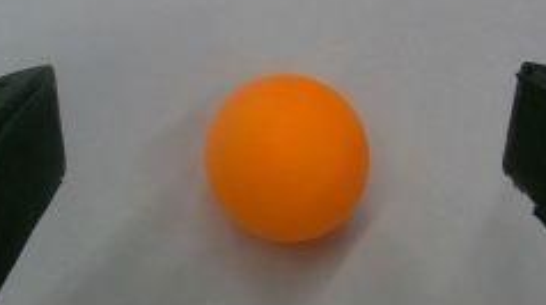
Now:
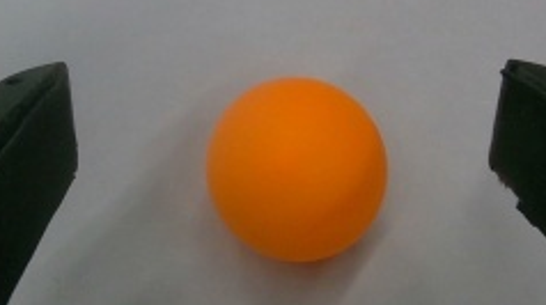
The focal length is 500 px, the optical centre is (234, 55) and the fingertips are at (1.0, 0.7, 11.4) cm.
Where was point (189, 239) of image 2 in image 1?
[189, 226]
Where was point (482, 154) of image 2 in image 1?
[488, 157]
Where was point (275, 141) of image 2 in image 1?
[267, 129]
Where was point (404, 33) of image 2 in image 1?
[388, 43]
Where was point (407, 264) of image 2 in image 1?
[393, 250]
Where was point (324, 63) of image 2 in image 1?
[313, 70]
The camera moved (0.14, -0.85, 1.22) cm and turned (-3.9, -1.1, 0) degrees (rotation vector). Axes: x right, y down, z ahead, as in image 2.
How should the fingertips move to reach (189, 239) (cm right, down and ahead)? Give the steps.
Match in image 1: (189, 226)
Lens distortion: small
Corrected for the turn = (189, 226) rotated by (3.9, 1.1, 0) degrees = (199, 189)
Parallax in y = 189 − 239 = -50 px
Pixels from centre = 189 − 55 = 134 px
Depth = (focal length × move down − pixels from centre × move ahead) / parallax = (500 × (-0.85) − 134 × 1.22) / (-50) = (-425 − 163.48) / (-50) = -588.48 / (-50) = 11.8 cm
Right of the camera = (x − centre x) × depth / focal length = (189 − 234) × 11.8 / 500 = -1.1 cm
Down from the camera = (y − centre y) × depth / focal length = (239 − 55) × 11.8 / 500 = 4.3 cm
From the fingertips = (right, down, depth) − fingertips = (-1.1, 4.3, 11.8) − (1.0, 0.7, 11.4) = (-2.1, 3.6, 0.4) cm
Between the fingers? no
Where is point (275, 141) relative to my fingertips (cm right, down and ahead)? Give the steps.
Match in image 1: (267, 129)
Lens distortion: small
Corrected for the turn = (267, 129) rotated by (3.9, 1.1, 0) degrees = (276, 95)
Parallax in y = 95 − 141 = -46 px
Pixels from centre = 95 − 55 = 40 px
Depth = (focal length × move down − pixels from centre × move ahead) / parallax = (500 × (-0.85) − 40 × 1.22) / (-46) = (-425 − 48.8) / (-46) = -473.8 / (-46) = 10.3 cm
Right of the camera = (x − centre x) × depth / focal length = (275 − 234) × 10.3 / 500 = 0.8 cm
Down from the camera = (y − centre y) × depth / focal length = (141 − 55) × 10.3 / 500 = 1.8 cm
From the fingertips = (right, down, depth) − fingertips = (0.8, 1.8, 10.3) − (1.0, 0.7, 11.4) = (-0.2, 1.1, -1.1) cm
Between the fingers? yes
